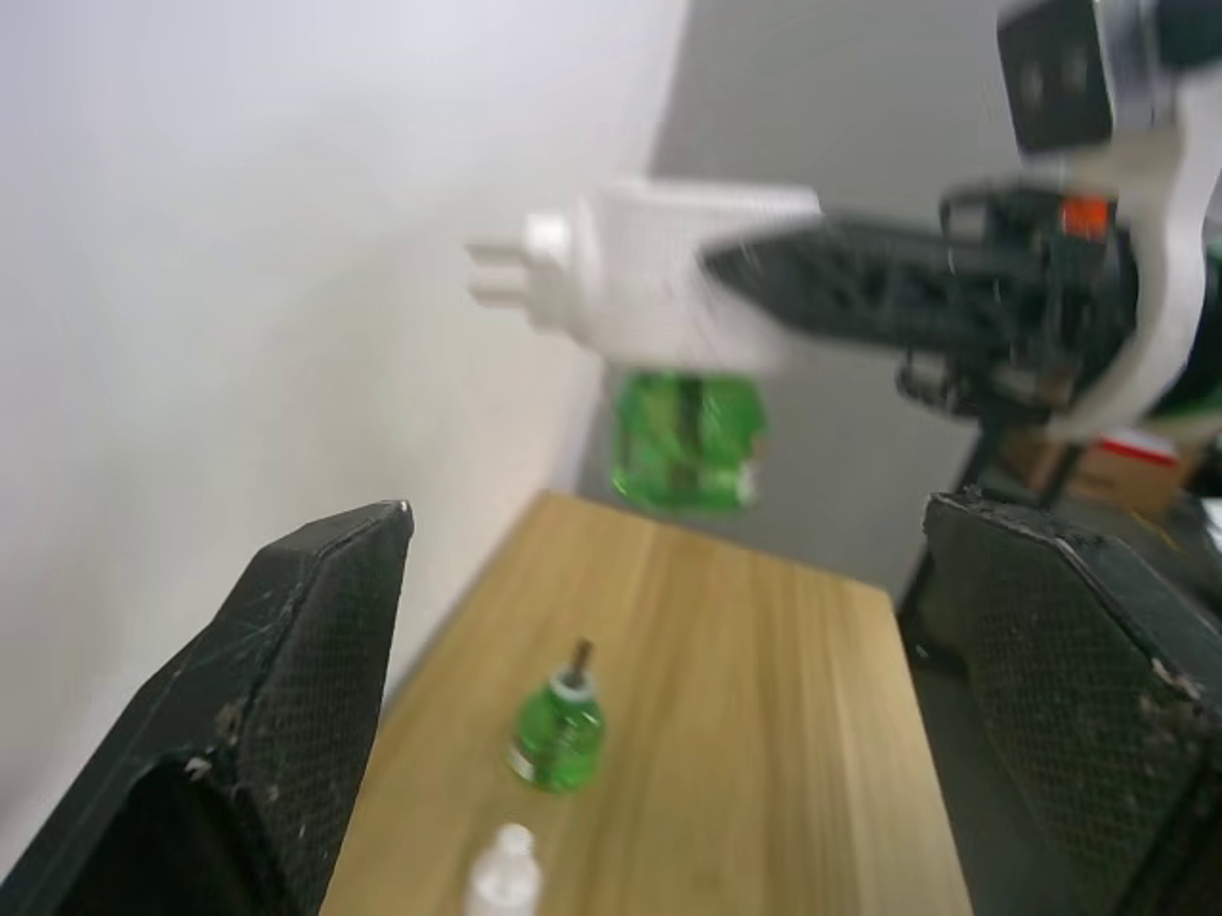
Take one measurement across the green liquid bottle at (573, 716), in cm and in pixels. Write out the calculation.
Real span ≈ 3.7 cm
Opposite edges: (524, 705), (604, 724)
Span in pixels = √((604 - 524)² + (724 - 705)²) = 82 px
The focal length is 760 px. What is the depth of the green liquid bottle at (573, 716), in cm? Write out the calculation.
Depth = focal length × real span / span in pixels = 760 × 3.7 / 82 = 34.3 cm
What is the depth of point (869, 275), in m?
0.156
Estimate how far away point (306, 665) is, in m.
0.069
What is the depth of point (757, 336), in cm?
16.1
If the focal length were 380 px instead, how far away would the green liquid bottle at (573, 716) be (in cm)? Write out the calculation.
Depth = focal length × real span / span in pixels = 380 × 3.7 / 82 = 17.1 cm
